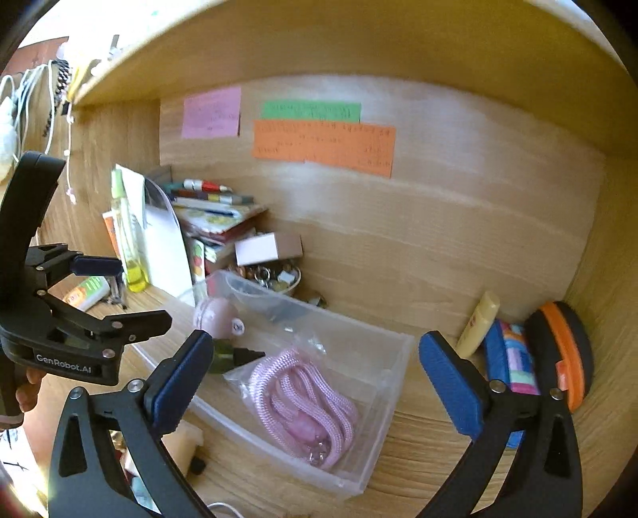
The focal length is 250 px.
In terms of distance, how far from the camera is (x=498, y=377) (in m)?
0.199

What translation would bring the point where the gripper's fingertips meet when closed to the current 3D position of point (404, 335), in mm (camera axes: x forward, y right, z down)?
(104, 91, 35)

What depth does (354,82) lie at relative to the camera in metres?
0.245

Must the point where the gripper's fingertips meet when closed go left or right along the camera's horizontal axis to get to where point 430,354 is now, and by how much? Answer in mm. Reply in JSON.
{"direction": "right", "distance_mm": 48}

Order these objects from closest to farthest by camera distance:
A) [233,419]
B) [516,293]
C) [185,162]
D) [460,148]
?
[233,419], [460,148], [516,293], [185,162]

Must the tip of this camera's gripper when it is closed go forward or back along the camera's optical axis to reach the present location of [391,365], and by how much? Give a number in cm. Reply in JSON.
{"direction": "forward", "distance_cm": 11.9}

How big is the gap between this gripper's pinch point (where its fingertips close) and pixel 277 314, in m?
0.183

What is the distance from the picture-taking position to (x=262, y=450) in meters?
0.130

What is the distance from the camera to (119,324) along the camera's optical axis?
4.10 inches

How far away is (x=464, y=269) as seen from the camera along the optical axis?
29.3 centimetres

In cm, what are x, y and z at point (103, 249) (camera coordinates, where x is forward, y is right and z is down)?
(35.2, -41.7, -3.1)

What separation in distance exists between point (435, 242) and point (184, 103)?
1.632ft

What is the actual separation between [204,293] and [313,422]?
208 millimetres

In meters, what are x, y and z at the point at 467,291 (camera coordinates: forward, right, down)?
(0.302, 0.217, 0.037)

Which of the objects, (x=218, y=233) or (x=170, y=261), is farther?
(x=170, y=261)

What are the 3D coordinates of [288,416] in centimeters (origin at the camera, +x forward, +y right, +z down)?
(17.2, -2.2, 12.3)

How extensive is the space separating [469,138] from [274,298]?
308 mm

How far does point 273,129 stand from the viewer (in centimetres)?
31.7

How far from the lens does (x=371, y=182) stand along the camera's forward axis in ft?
0.985

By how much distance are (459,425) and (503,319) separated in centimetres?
32.5

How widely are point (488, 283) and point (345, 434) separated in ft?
0.885

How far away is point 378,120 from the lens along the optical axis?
0.260 meters

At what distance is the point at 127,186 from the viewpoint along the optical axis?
28.0 centimetres

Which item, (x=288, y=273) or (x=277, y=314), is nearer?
(x=277, y=314)

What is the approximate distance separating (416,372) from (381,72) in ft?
1.231

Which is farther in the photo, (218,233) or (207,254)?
(207,254)

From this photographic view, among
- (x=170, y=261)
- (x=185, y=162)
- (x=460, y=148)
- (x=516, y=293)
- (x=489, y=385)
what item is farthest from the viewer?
(x=185, y=162)
